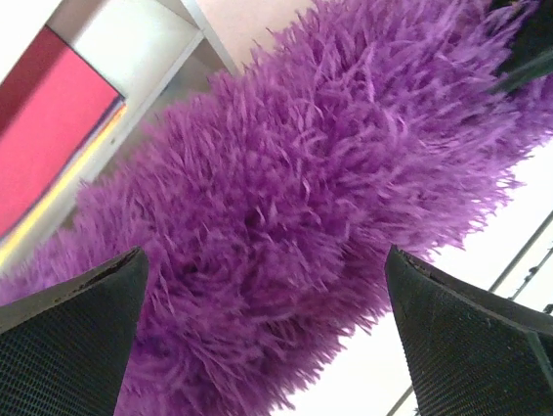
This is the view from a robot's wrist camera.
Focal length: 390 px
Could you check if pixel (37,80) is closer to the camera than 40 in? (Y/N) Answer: Y
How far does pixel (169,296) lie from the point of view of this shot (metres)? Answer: 0.15 m or so.
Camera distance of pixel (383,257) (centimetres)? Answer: I'd say 15 cm.
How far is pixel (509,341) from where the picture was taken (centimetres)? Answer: 7 cm.
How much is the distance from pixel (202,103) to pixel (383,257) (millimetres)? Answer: Just about 101 mm.
